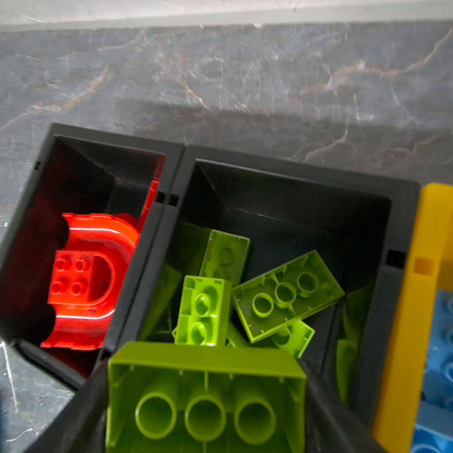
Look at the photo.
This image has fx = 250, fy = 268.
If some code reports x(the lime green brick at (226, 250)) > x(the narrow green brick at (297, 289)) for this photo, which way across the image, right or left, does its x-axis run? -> Left.
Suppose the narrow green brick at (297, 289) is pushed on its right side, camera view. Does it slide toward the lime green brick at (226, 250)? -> Yes.
